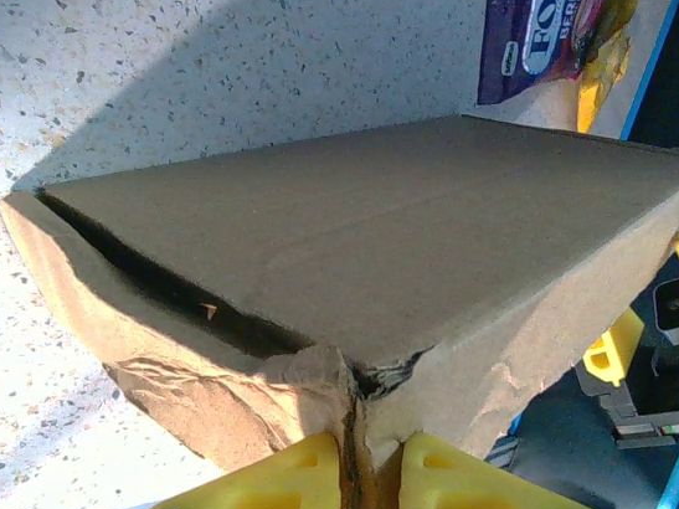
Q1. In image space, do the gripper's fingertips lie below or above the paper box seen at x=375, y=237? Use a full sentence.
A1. In the 2D image, the gripper's fingertips are below the paper box seen at x=375, y=237.

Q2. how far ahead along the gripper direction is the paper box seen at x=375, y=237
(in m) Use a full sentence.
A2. Along where the gripper points, the separation between its tips and the paper box seen at x=375, y=237 is 0.051 m.

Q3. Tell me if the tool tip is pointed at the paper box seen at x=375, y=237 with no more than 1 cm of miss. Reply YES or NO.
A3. NO

